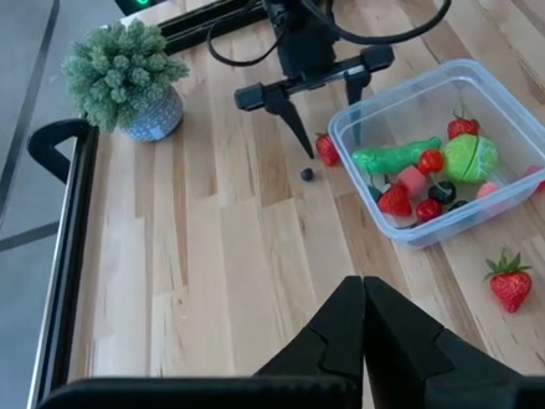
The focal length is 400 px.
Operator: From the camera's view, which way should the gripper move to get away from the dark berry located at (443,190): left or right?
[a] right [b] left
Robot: b
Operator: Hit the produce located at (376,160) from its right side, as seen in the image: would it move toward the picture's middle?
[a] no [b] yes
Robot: b
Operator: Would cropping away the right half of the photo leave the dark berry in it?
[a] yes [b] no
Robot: b
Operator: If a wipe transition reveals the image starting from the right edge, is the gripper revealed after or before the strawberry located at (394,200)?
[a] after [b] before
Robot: a
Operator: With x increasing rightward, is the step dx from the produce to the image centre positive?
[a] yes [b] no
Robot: b
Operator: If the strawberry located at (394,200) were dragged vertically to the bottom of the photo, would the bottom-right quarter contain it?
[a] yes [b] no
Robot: a
